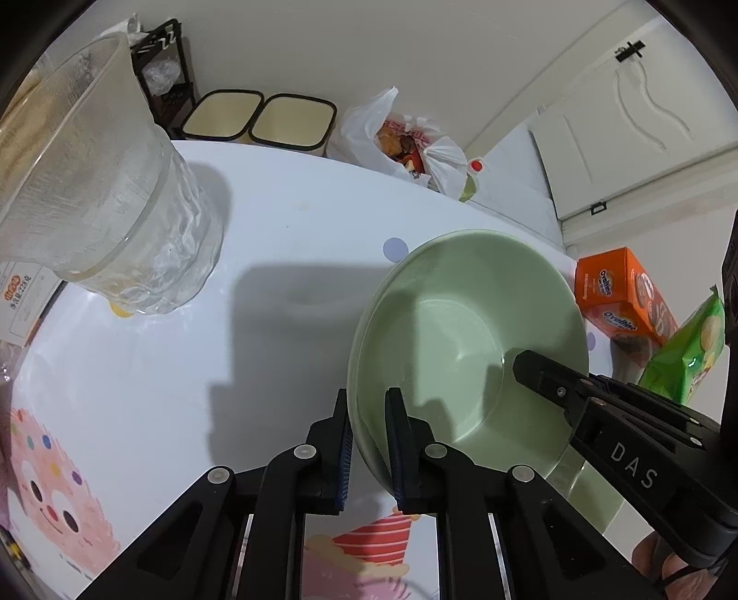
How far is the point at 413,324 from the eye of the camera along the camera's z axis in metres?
0.147

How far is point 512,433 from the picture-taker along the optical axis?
13.3cm

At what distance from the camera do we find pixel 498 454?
0.421 ft

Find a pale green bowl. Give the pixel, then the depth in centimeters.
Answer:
[461,333], 15.3 centimeters

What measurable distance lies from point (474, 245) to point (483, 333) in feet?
0.205

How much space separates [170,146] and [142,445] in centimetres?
15.1

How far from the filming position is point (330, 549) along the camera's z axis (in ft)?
0.434

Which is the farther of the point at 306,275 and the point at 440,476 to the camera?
the point at 306,275

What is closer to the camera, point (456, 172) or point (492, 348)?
point (492, 348)

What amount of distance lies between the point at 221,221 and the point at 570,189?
1532 mm

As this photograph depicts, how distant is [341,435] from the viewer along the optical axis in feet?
0.281

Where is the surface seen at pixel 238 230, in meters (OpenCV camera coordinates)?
(-0.071, -0.051, 0.135)

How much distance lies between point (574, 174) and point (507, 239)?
1.472m

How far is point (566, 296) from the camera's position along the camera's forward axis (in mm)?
112

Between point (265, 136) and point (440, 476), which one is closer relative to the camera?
point (440, 476)

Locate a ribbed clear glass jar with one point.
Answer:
[120, 208]

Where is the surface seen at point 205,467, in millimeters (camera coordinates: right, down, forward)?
(-89, 77, 121)

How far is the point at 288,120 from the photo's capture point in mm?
610

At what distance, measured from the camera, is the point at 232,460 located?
0.125 metres

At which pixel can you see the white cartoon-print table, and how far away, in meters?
(286,222), 0.142 meters
